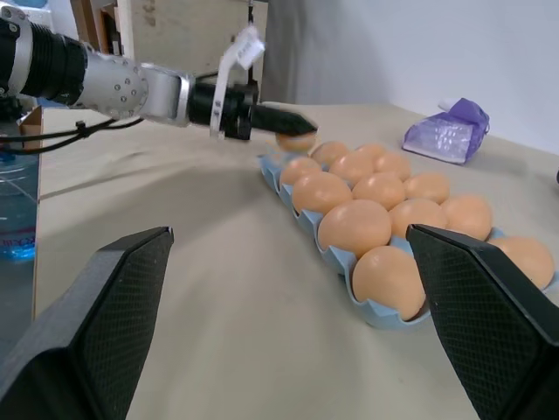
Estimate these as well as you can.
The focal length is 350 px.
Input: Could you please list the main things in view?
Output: Eggs, blue tray, robot arm, purple packet, table, gripper fingers
Input: Give me the depth of the held egg seen at x=296, y=141. Tell me briefly.
Output: Roughly 37.5 cm.
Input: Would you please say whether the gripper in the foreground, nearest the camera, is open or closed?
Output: It is open.
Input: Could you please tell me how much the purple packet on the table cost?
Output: I'm sorry, but I can't tell its price from the photo.
